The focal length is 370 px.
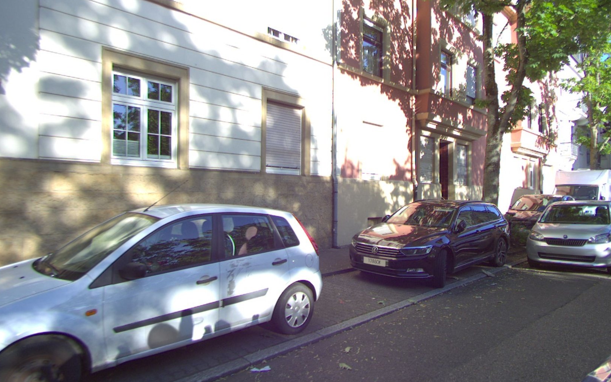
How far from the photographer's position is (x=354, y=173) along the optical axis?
1097 cm

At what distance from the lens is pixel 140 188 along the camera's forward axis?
22.0 ft

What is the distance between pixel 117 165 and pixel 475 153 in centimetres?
1511

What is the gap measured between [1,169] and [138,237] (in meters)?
3.71

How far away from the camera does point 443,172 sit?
52.0 ft

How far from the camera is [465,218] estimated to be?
340 inches

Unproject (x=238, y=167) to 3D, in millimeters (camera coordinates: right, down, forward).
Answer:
(-1499, -509, 8226)

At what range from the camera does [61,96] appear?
592cm

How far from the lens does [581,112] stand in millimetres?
28400

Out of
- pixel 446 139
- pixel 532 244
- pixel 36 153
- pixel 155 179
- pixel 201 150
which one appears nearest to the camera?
pixel 36 153

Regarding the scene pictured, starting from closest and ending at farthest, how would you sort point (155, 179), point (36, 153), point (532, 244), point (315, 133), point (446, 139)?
1. point (36, 153)
2. point (155, 179)
3. point (532, 244)
4. point (315, 133)
5. point (446, 139)

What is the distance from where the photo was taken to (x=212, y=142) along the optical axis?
25.6ft

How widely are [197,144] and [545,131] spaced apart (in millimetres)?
22082

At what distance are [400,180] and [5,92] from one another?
10.5m

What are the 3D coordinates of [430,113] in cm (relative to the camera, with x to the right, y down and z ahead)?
(434, -261, 1293)

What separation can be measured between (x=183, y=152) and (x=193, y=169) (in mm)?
376

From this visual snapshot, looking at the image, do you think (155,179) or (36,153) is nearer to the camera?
(36,153)

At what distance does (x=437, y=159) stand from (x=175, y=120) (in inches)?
412

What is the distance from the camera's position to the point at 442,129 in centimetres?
1453

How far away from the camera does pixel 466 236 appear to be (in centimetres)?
712

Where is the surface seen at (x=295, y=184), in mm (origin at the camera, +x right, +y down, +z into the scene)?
(-260, -160, 9275)

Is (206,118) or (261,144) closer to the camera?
(206,118)

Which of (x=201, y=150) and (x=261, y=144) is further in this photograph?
(x=261, y=144)
